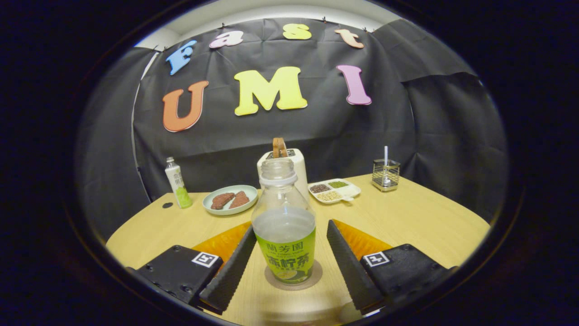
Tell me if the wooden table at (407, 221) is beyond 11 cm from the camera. yes
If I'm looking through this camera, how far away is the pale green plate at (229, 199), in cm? around 44.9 cm
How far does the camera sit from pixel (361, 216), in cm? around 31.3 cm
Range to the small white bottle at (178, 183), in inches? around 14.8 in
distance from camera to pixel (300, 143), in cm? around 64.2 cm
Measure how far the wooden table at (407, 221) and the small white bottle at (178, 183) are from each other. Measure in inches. around 26.9 in
